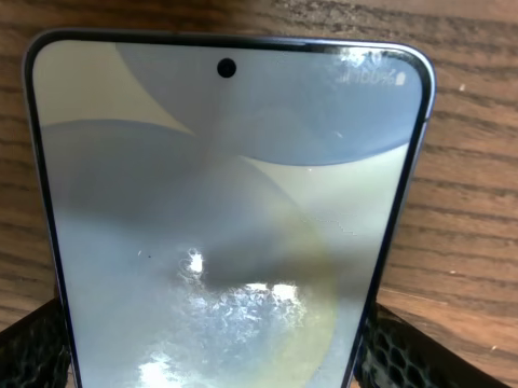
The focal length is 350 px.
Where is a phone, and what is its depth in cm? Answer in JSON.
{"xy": [227, 144], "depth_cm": 6.4}
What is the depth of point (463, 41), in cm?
7.1
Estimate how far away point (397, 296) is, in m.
0.097
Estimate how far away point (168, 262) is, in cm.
7.6
